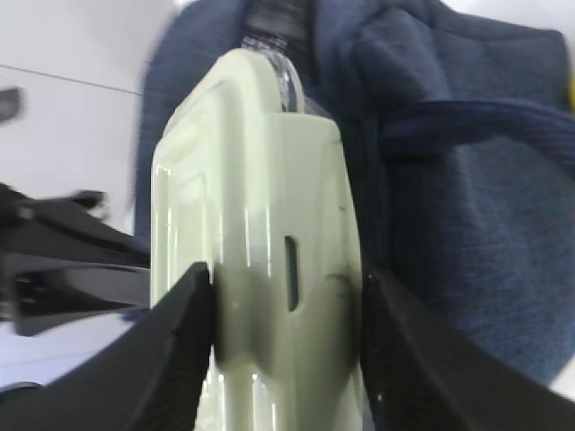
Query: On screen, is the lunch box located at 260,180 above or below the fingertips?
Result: above
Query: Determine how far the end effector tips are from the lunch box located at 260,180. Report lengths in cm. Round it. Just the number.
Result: 4
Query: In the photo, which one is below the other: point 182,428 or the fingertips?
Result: point 182,428
